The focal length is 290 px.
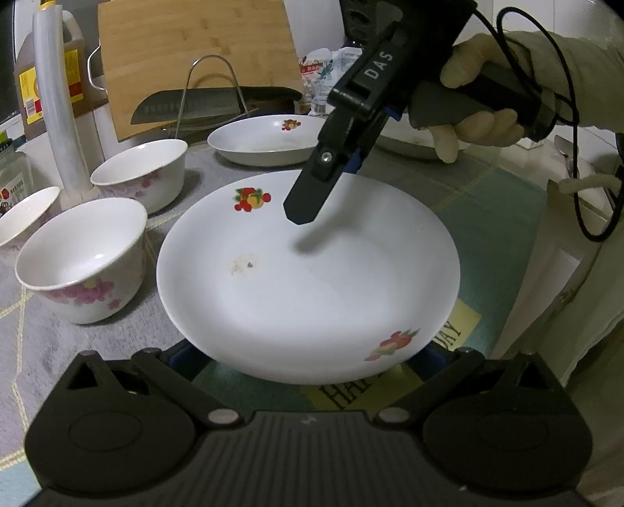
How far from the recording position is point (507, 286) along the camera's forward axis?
0.19 metres

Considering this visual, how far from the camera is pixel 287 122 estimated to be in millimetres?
420

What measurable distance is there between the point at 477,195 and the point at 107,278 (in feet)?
1.21

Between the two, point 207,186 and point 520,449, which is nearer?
point 520,449

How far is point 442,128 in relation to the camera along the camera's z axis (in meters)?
0.17

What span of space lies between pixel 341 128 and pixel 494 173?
36.7 cm

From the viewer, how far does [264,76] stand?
1.413 feet

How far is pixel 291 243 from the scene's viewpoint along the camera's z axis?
0.20 metres

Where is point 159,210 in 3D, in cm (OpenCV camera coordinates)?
(-15.5, -5.2, 26.9)

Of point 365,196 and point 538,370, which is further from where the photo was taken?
point 365,196

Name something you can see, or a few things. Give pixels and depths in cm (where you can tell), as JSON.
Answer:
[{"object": "wire rack", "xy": [218, 103]}, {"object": "cutting board", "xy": [159, 48], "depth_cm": 30.6}, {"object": "plastic roll", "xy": [58, 101]}, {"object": "oil bottle", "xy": [29, 87]}]

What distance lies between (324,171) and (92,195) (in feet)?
1.19

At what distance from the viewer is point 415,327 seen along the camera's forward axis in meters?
0.13

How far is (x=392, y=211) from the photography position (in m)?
0.20

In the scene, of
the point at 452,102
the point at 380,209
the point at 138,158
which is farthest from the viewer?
the point at 138,158

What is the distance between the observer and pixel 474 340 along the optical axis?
0.501 ft

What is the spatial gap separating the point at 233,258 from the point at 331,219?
0.08 metres

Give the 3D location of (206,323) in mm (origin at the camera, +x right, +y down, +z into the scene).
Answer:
(-51, 31, 135)
